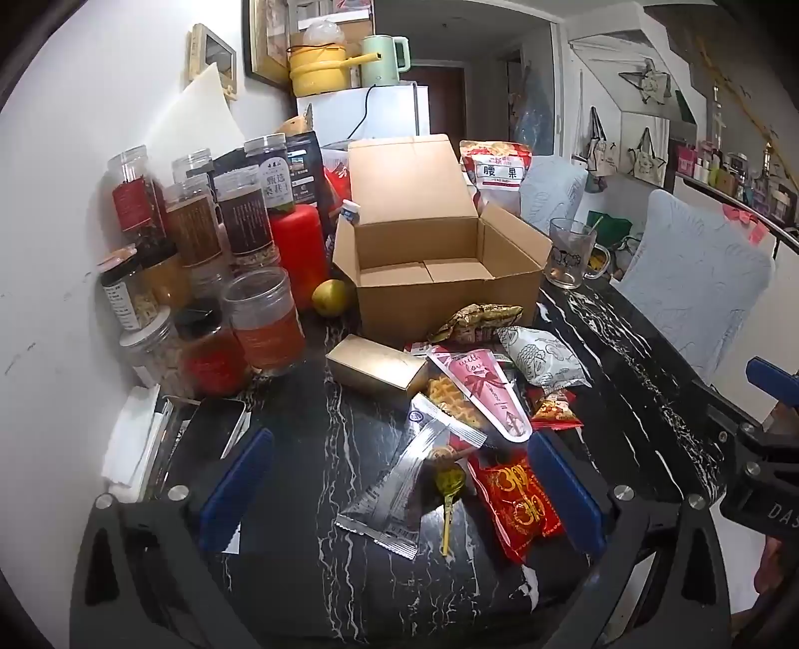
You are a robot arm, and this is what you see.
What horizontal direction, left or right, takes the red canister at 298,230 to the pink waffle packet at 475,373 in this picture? Right
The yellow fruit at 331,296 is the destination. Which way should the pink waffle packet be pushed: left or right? Left
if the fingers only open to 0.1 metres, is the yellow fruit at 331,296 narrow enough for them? Yes
